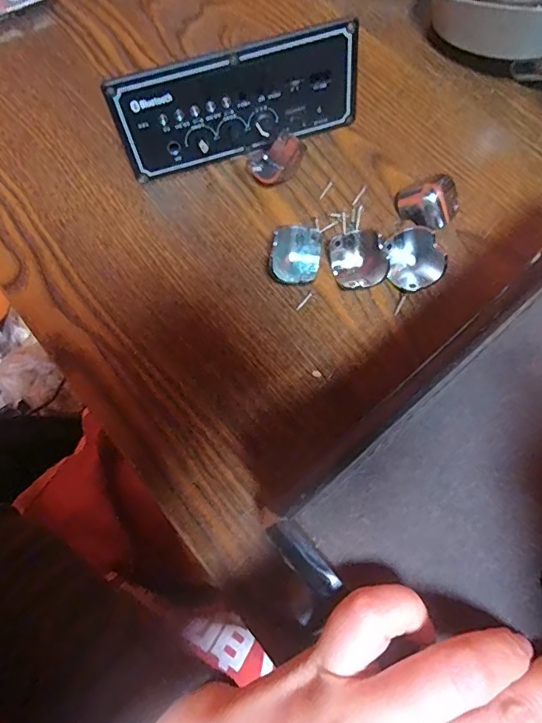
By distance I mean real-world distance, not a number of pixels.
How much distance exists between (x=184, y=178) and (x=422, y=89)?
17.6cm

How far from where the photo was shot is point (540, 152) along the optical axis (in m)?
0.320

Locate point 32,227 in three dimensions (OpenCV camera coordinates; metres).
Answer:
(-0.152, -0.085, 0.310)

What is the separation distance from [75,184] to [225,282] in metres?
0.123

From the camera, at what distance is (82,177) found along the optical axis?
31.8 cm

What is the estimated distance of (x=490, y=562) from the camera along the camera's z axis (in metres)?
0.165

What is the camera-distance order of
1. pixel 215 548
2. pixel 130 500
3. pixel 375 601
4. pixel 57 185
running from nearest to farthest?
pixel 375 601 < pixel 215 548 < pixel 57 185 < pixel 130 500

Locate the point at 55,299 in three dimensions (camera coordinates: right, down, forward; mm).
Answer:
(-130, -38, 294)

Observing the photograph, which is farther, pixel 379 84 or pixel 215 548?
pixel 379 84

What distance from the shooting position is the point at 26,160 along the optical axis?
0.323m

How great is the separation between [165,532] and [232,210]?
249mm

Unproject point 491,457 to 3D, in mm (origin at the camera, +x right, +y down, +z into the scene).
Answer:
(79, 34, 174)

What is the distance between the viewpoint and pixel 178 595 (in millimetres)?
367

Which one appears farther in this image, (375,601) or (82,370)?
(82,370)

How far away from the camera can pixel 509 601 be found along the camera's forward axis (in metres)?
0.161

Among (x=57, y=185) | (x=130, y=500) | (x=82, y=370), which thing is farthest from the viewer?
(x=130, y=500)

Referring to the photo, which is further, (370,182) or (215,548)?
(370,182)

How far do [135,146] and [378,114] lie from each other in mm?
162

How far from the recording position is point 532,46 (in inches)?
11.82

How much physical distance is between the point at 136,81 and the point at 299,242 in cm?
12.6

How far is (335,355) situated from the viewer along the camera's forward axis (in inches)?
11.10

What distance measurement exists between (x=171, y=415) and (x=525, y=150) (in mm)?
284

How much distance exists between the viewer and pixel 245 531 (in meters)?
0.254
